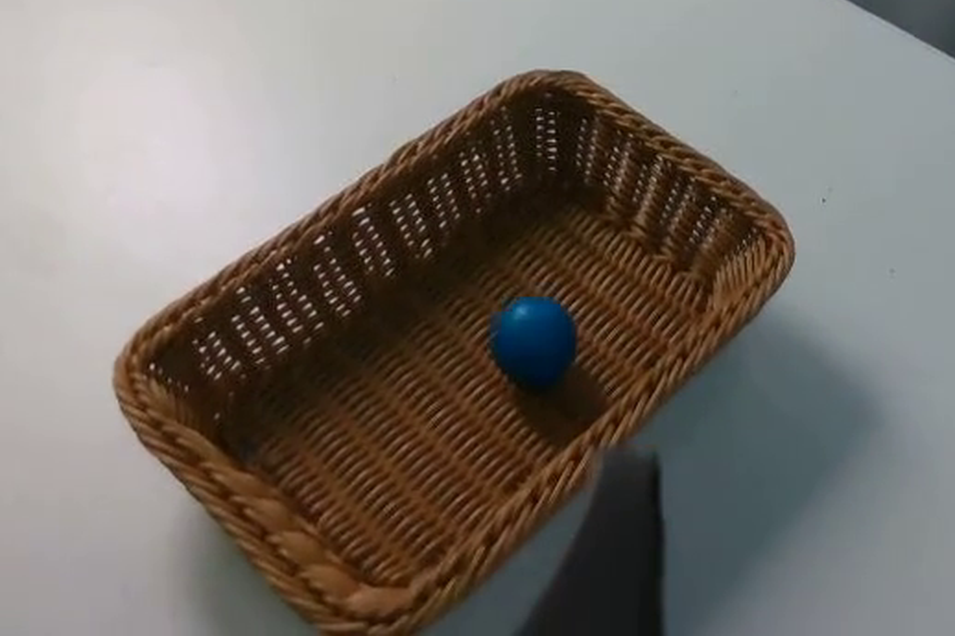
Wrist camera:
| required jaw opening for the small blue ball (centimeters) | 4.1 |
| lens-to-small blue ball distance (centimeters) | 54.1 |
